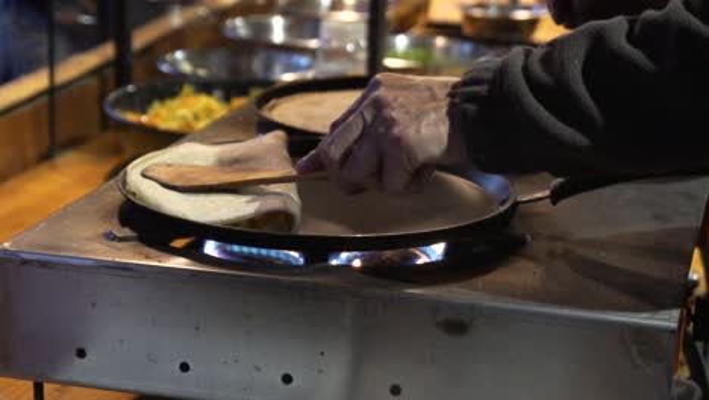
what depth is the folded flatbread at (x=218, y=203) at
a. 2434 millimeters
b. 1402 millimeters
b.

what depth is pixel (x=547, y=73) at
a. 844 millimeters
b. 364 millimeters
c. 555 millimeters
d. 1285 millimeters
d.

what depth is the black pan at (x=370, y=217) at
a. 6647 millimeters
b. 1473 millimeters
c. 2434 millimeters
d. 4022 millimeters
b.

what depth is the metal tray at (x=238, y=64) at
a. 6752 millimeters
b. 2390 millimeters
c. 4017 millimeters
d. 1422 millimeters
b.

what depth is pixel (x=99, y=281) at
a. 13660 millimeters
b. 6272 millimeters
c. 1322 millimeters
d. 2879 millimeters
c.

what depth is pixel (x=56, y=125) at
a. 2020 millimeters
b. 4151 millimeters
a.

